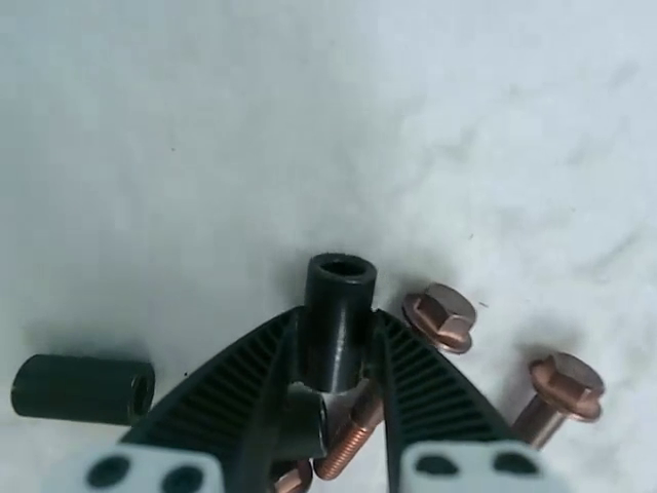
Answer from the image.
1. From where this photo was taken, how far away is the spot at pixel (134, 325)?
Roughly 130 mm.
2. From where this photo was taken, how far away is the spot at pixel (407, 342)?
Roughly 112 mm.
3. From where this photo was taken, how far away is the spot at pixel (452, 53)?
Roughly 100 mm.
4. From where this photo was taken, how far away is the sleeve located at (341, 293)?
Roughly 111 mm.
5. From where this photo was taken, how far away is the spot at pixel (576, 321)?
Roughly 124 mm.
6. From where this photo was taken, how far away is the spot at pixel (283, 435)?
Roughly 127 mm.
